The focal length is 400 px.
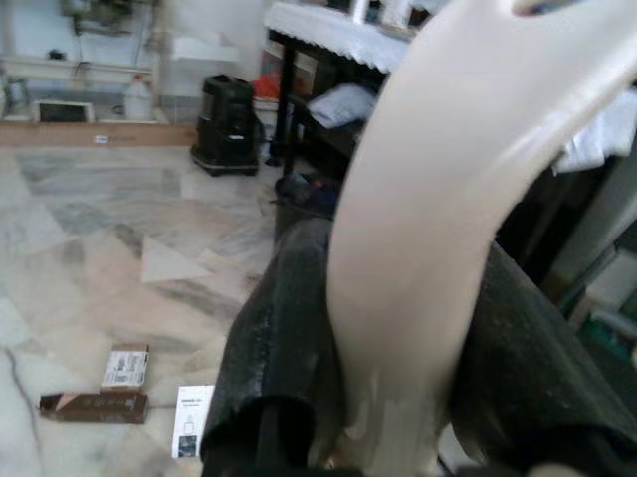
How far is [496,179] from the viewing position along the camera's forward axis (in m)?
0.068

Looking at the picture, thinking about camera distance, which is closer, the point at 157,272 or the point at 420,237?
the point at 420,237

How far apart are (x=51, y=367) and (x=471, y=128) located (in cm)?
106.4

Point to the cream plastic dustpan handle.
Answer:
(438, 218)

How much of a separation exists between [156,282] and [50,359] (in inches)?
12.74

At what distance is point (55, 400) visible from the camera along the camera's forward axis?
2.596ft

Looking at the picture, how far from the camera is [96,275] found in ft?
3.710

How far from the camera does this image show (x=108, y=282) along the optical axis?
3.668 feet

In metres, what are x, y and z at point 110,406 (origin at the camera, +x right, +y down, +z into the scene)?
(-0.413, 0.347, 0.802)

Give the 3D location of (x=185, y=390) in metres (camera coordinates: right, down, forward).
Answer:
(-0.274, 0.327, 0.836)

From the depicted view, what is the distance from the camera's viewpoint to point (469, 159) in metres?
0.065

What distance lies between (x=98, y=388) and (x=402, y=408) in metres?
0.982

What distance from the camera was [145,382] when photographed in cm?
88.8

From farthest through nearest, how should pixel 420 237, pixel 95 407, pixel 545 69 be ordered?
pixel 95 407 → pixel 420 237 → pixel 545 69

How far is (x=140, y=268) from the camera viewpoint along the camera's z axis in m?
1.189

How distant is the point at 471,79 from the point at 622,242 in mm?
777

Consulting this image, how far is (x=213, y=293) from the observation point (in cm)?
116.0

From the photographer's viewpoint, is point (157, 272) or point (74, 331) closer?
point (74, 331)
